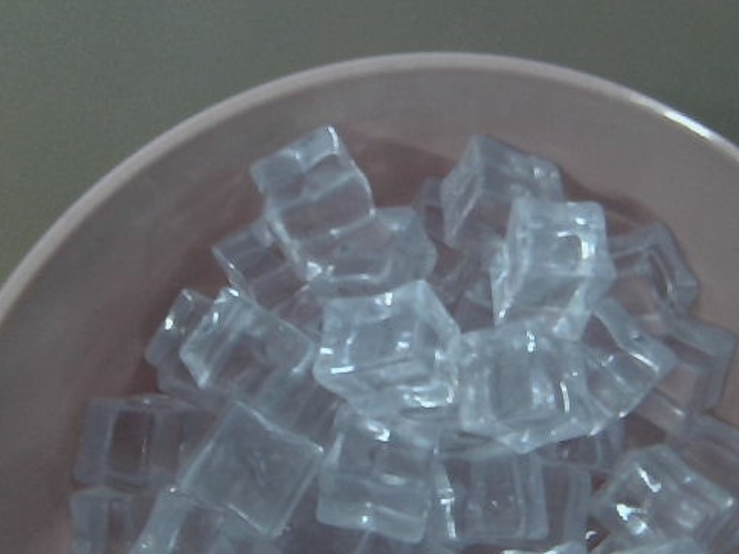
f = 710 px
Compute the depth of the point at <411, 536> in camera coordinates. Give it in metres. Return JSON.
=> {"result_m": 0.161}
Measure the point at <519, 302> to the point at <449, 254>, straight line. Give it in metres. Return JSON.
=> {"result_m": 0.022}
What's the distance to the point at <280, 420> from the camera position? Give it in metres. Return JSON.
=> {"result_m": 0.157}
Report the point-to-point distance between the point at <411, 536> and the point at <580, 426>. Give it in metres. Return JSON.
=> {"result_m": 0.045}
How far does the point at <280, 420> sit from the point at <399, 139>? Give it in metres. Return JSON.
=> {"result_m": 0.070}
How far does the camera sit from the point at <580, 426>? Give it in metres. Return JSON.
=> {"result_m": 0.155}
